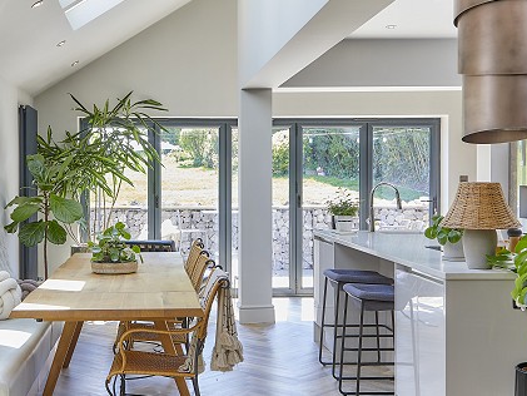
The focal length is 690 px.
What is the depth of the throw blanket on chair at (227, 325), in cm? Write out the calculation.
Endpoints: (228, 286), (219, 371)
Physical span ≈ 38.8 cm
Apparent span = sqrt((228 - 219)^2 + (371 - 286)^2) = 85 px
Depth = focal length * physical span / apparent span = 690 * 38.8 / 85 = 315.0 cm
